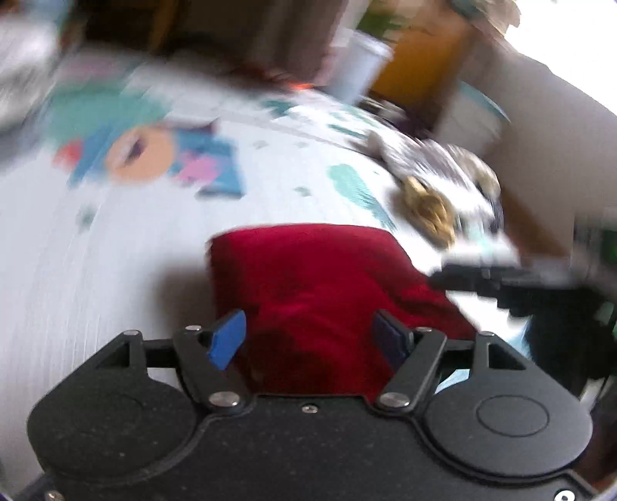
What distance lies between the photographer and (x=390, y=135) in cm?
72.2

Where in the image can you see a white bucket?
[359,66]

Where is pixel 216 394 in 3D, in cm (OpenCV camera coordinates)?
(-2.2, 3.5, 6.1)

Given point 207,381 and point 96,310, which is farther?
point 96,310

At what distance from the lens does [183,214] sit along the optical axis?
268mm

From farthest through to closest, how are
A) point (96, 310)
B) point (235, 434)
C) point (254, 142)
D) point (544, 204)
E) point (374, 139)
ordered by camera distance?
point (544, 204)
point (374, 139)
point (254, 142)
point (96, 310)
point (235, 434)

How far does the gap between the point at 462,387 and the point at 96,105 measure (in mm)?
576

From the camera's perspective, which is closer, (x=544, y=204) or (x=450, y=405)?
(x=450, y=405)

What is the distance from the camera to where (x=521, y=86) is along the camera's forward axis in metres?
1.26

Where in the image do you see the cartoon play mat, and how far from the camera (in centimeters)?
[116,270], 18.9 centimeters

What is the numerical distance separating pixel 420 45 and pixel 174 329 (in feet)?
6.41

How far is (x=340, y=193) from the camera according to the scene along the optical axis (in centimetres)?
45.8

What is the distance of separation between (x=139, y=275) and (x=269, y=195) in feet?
0.67

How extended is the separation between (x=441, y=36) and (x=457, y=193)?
1.55m

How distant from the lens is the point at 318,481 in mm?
38

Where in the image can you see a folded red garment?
[316, 270]

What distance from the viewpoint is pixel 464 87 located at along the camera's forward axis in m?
1.21

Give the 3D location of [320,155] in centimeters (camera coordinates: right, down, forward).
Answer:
(2.1, -18.8, 55.0)

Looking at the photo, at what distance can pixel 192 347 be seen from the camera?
8.5cm

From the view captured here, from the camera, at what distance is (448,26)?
4.193 feet
